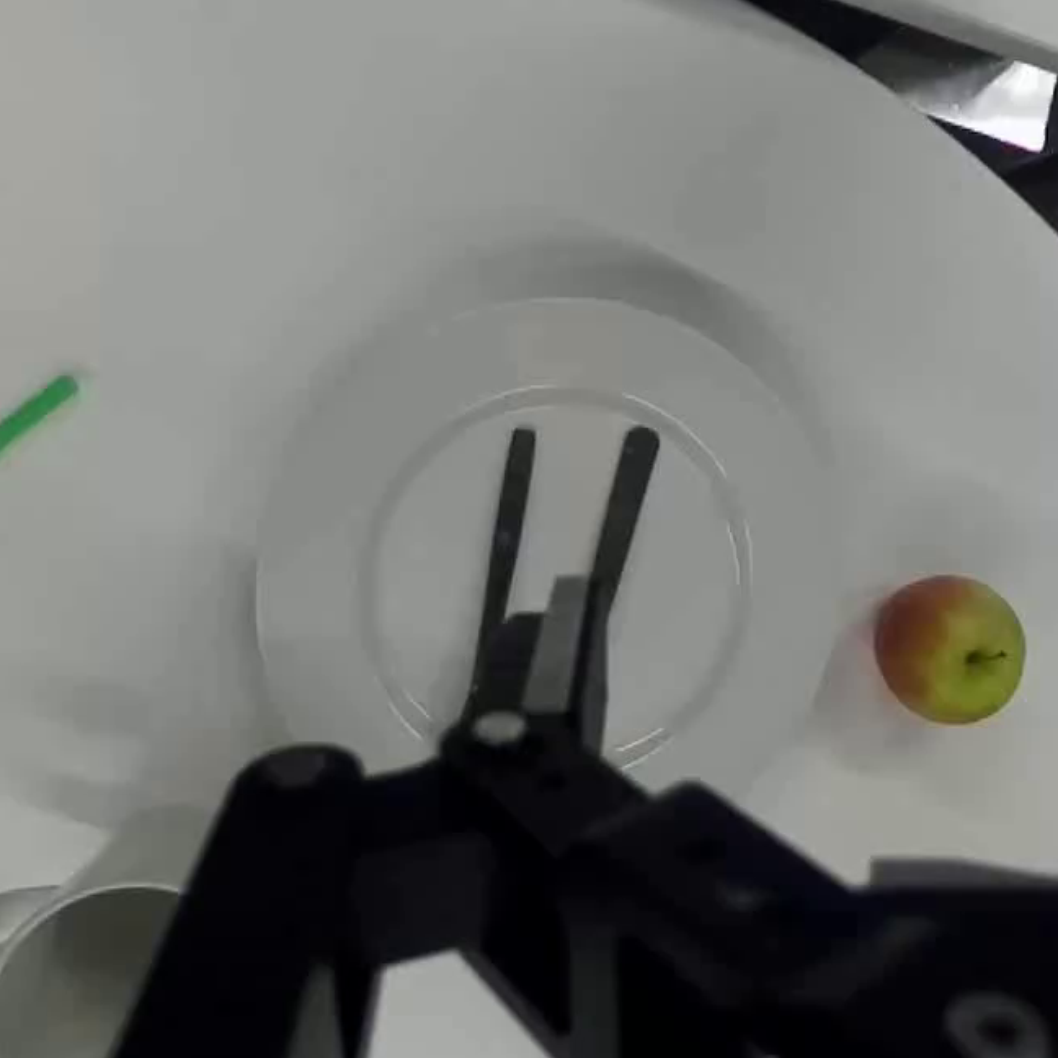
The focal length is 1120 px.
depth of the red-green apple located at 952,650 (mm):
499
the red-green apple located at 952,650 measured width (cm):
6.9
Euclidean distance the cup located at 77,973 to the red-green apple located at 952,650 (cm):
37.0
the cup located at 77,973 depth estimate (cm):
41.3
